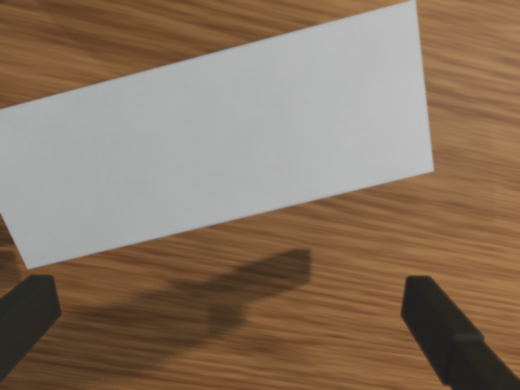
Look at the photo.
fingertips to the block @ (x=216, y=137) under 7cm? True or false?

True.

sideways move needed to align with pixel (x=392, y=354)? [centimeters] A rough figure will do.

About 7cm to the right.

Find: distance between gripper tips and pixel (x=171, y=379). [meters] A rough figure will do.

Approximately 0.08m.

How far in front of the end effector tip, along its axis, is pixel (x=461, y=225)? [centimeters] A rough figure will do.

4cm.

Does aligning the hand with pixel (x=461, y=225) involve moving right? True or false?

True.

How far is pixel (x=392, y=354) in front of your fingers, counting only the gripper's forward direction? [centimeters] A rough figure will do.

Something like 4cm.

